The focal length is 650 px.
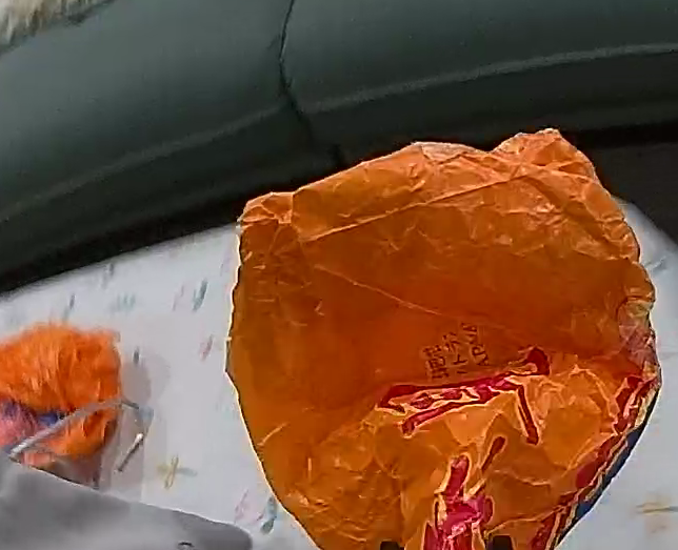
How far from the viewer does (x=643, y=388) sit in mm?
118

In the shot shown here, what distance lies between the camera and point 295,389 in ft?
0.407

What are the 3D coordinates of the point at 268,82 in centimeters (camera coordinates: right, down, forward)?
(-8.0, -21.1, 69.1)

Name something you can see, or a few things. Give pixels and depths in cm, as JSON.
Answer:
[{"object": "crumpled orange plastic bag", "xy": [443, 370], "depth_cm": 11.9}]

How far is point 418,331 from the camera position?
4.63 inches

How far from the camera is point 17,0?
0.926 metres

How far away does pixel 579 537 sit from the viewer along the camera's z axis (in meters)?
0.193

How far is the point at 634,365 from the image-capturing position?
11.9 cm

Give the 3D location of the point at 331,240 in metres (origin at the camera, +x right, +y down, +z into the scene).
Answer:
(-0.001, -0.006, 0.114)

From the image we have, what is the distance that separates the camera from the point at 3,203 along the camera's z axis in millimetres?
801

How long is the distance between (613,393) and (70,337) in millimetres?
273

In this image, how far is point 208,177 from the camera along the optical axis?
2.531 feet

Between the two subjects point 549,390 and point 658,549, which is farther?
point 658,549

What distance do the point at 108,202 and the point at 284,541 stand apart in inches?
25.84

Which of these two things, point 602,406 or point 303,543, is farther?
point 303,543

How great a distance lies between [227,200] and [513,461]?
751mm

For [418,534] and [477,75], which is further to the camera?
[477,75]

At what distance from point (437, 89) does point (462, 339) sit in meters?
0.581
